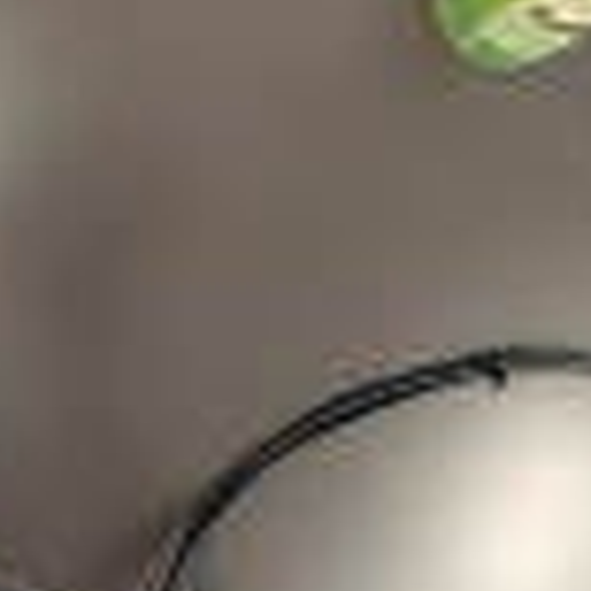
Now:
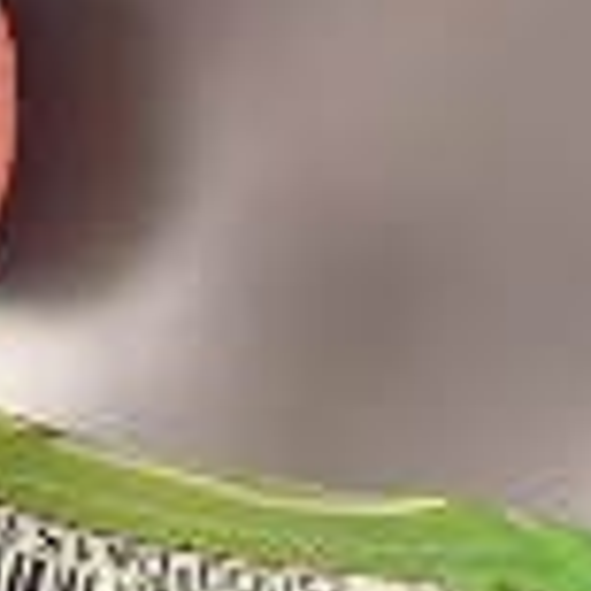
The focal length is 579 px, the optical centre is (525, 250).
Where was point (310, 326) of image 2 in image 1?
out of view
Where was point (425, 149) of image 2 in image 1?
out of view
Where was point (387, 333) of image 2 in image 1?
out of view
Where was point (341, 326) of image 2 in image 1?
out of view
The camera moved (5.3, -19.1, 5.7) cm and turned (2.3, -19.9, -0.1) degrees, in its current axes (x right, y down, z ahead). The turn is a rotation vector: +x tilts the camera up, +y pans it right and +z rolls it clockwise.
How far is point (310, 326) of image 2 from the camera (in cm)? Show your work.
In image 1: out of view, so can't triangulate
Depth: about 20.4 cm
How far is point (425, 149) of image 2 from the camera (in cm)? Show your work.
In image 1: out of view, so can't triangulate
Depth: about 20.9 cm
